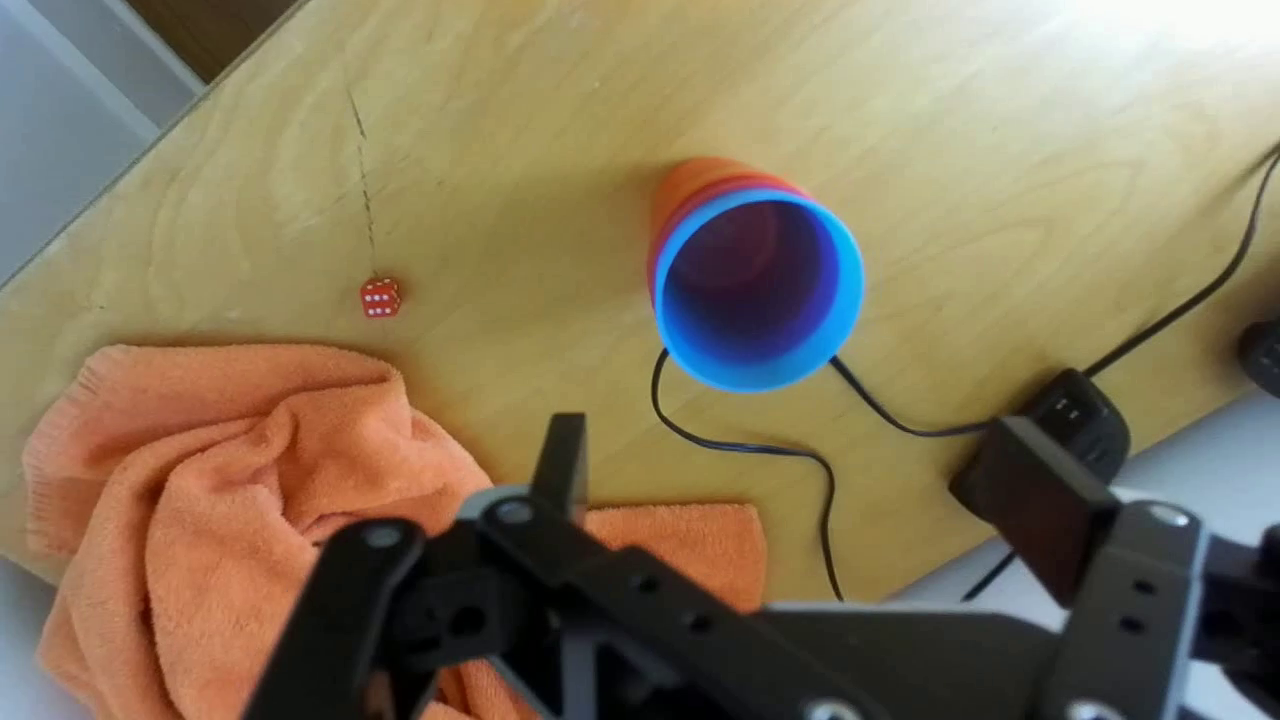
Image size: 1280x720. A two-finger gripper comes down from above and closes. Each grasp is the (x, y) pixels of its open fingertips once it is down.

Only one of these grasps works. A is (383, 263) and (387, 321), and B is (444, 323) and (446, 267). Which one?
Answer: A

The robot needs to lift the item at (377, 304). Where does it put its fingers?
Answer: [[345, 270], [420, 313]]

